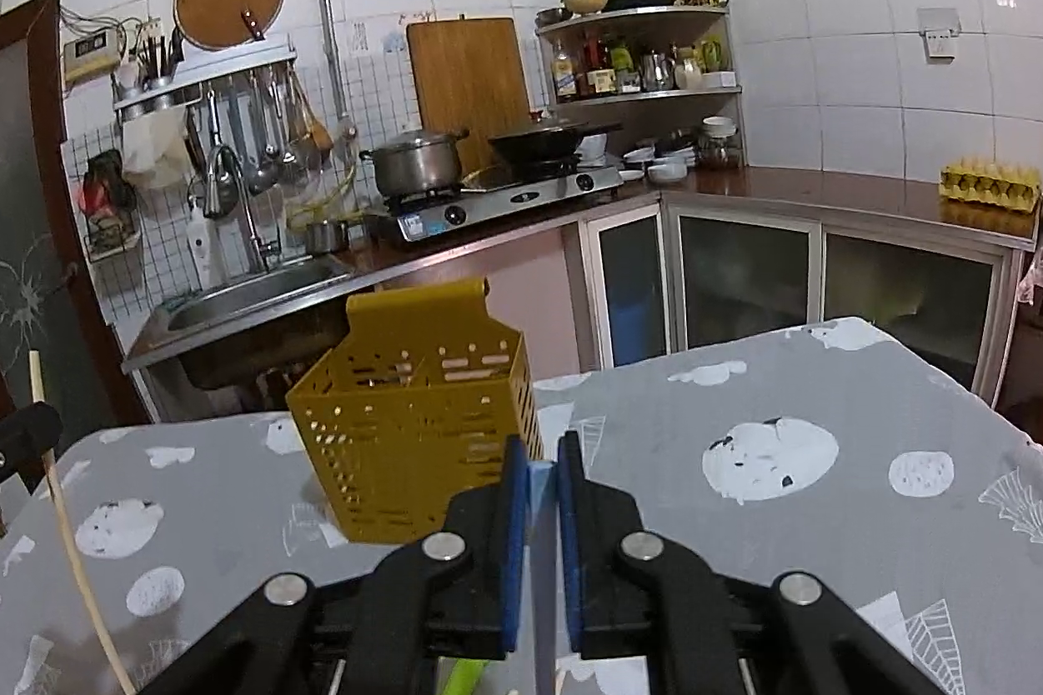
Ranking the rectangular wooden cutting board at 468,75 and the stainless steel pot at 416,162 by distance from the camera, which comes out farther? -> The rectangular wooden cutting board lies farther out.
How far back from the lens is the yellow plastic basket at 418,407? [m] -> The depth is 0.294 m.
